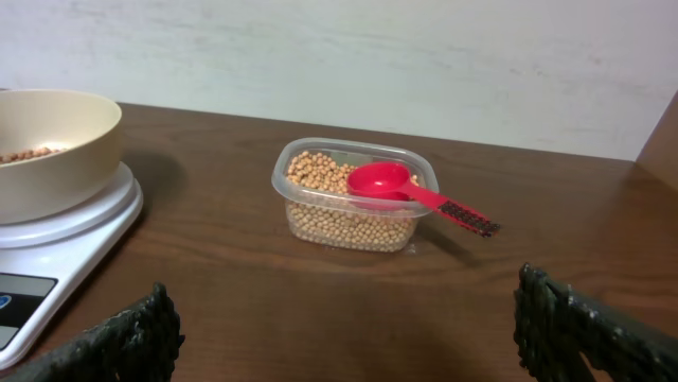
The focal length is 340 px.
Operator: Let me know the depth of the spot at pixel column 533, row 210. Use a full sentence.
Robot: Measured from the camera, the spot at pixel column 533, row 210 is 447 mm away.
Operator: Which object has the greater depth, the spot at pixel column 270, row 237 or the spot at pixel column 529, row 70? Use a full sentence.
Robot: In terms of distance to the camera, between the spot at pixel column 270, row 237 and the spot at pixel column 529, row 70 the larger belongs to the spot at pixel column 529, row 70.
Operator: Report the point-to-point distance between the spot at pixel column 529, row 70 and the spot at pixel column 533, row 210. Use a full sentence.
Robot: The distance of the spot at pixel column 529, row 70 from the spot at pixel column 533, row 210 is about 243 mm.
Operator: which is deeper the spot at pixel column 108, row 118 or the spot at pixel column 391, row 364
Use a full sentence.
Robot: Of the spot at pixel column 108, row 118 and the spot at pixel column 391, row 364, the more remote from the camera is the spot at pixel column 108, row 118.
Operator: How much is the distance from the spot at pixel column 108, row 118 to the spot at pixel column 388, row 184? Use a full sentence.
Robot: The vector from the spot at pixel column 108, row 118 to the spot at pixel column 388, row 184 has a length of 288 mm.
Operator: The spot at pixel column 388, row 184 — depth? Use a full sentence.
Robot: The distance from the camera to the spot at pixel column 388, row 184 is 332 mm.
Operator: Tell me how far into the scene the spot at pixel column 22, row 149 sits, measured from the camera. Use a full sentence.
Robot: The range from the camera to the spot at pixel column 22, row 149 is 346 mm.
